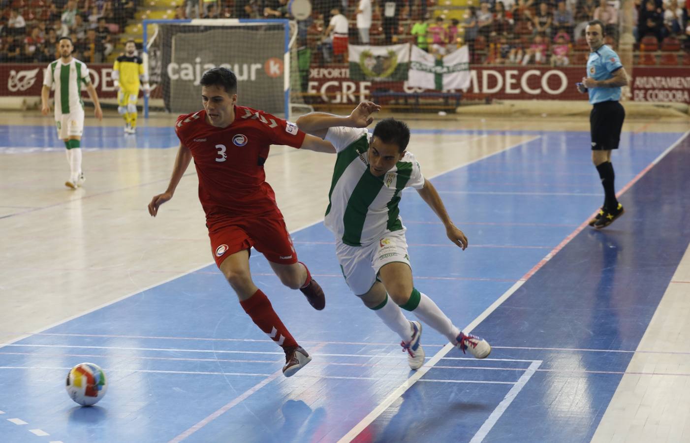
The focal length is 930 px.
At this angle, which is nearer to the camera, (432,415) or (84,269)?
(432,415)

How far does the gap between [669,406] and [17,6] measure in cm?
3211

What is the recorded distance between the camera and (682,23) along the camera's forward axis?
27141 mm

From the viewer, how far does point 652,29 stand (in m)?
27.0

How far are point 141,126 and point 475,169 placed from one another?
12.0 meters

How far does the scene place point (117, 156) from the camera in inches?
709

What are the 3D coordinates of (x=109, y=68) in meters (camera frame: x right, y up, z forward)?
(-7.41, 4.82, 29.36)

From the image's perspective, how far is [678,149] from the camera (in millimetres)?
18312

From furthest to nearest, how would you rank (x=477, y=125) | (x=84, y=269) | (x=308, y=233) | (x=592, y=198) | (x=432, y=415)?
(x=477, y=125), (x=592, y=198), (x=308, y=233), (x=84, y=269), (x=432, y=415)

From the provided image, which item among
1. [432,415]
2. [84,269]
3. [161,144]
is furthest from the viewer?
[161,144]

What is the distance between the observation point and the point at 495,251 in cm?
938

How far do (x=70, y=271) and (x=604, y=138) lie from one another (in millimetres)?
5922

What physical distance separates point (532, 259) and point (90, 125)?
750 inches

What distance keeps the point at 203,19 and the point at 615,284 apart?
68.1 feet

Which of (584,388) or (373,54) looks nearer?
(584,388)

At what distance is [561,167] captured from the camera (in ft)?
52.8

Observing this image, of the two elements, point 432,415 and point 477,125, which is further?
point 477,125

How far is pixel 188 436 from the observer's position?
4.68 metres

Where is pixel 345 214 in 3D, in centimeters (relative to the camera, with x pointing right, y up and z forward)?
(0, 4, 564)

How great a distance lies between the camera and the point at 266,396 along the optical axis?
529 centimetres

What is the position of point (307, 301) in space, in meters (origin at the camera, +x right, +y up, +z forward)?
(-0.30, -0.65, 7.49)

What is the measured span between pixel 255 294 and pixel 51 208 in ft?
24.0

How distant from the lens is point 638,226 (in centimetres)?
1059
